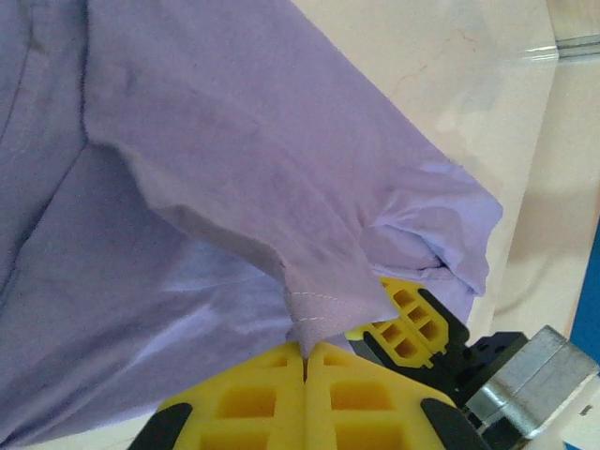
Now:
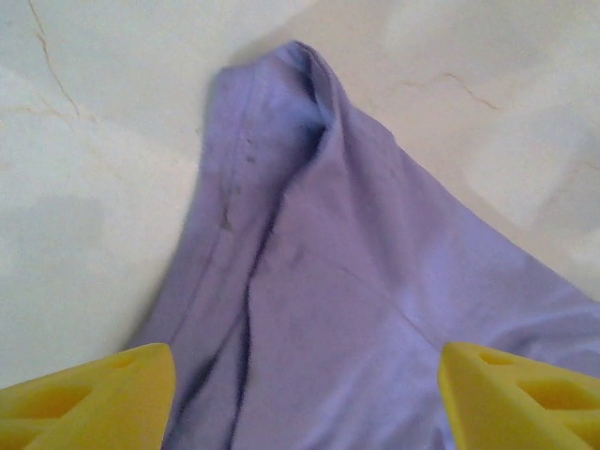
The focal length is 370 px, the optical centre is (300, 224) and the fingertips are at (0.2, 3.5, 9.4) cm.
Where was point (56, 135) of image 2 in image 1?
out of view
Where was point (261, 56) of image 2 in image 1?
out of view
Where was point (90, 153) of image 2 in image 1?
out of view
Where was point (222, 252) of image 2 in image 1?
[36, 78]
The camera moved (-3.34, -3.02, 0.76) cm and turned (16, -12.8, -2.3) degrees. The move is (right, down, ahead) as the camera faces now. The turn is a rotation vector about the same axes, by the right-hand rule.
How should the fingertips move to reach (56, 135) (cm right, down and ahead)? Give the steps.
In image 1: out of view, so can't triangulate
Estimated depth ≈ 14.0 cm
Right of the camera ≈ -9.4 cm
Down from the camera ≈ -3.4 cm
From the fingertips = (right, down, depth) - fingertips = (-9.4, -3.4, 14.0) - (0.2, 3.5, 9.4) = (-9.6, -6.9, 4.6) cm
Is that point where the fingertips would close? no
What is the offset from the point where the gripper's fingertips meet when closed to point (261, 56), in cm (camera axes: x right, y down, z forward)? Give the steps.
In image 1: out of view, so can't triangulate
Estimated depth ≈ 18.8 cm
Right of the camera = (x - centre x) × depth / focal length = (261 - 300) × 18.8 / 370 = -2.0 cm
Down from the camera = (y - centre y) × depth / focal length = (56 - 224) × 18.8 / 370 = -8.5 cm
From the fingertips = (right, down, depth) - fingertips = (-2.0, -8.5, 18.8) - (0.2, 3.5, 9.4) = (-2.2, -12.0, 9.4) cm
Is that point where the fingertips would close? no
